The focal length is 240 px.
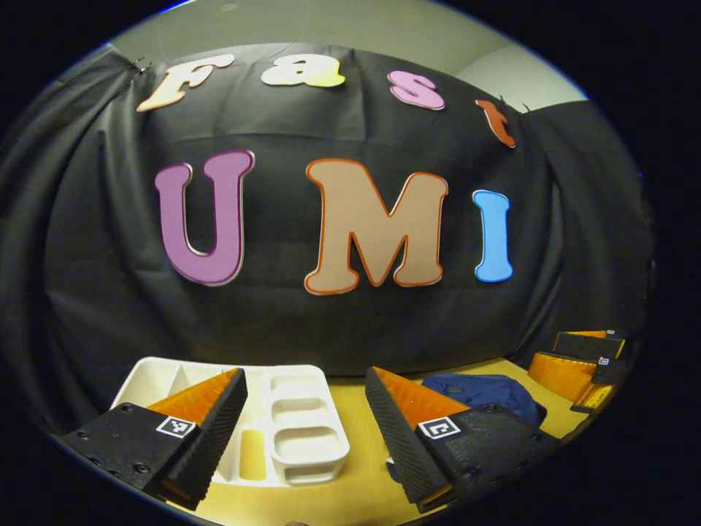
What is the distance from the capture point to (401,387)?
99 mm

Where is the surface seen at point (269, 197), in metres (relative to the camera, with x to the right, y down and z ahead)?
(-0.133, -0.126, 0.360)

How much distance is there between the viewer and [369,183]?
1.254 ft

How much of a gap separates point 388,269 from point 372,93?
45.3 cm

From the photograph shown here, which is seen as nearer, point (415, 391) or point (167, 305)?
point (415, 391)

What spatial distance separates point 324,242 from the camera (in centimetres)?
37.9

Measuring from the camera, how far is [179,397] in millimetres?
65

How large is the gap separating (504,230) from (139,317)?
95.0 cm

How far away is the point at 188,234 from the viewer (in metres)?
0.352

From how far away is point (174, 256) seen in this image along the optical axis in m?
0.353

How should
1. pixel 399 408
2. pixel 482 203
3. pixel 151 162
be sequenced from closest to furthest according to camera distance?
pixel 399 408
pixel 151 162
pixel 482 203

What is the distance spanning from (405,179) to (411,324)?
0.344 metres

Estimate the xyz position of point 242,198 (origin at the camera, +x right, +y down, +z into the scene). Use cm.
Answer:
(-17.7, -12.6, 34.9)

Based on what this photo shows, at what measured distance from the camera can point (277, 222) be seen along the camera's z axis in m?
0.371

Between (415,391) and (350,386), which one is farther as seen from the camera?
(350,386)

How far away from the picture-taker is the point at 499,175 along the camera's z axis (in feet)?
1.644

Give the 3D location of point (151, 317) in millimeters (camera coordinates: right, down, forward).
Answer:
(-445, 144, 375)

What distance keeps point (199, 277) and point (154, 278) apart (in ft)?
0.427

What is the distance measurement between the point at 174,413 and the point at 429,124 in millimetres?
630

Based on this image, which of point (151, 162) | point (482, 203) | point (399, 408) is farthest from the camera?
point (482, 203)

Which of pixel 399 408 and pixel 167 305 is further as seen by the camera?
pixel 167 305

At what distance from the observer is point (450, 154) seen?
447 mm

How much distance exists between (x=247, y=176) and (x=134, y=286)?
0.377 m
